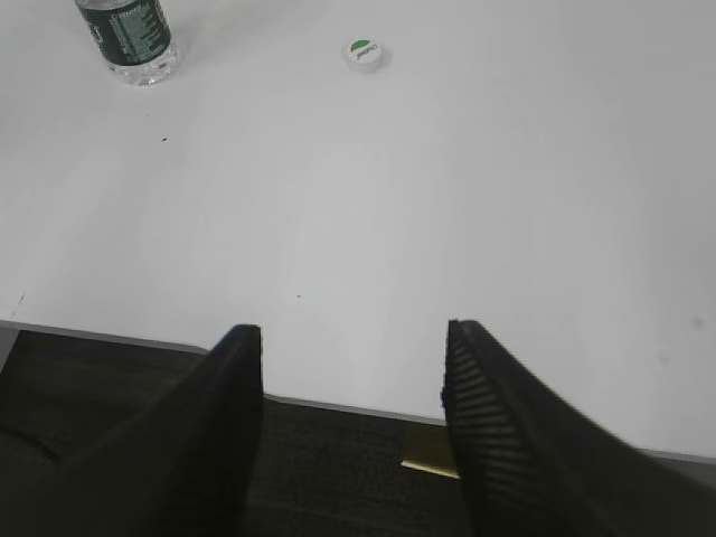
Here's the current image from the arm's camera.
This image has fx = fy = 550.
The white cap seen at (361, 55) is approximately 0.035 m in width.
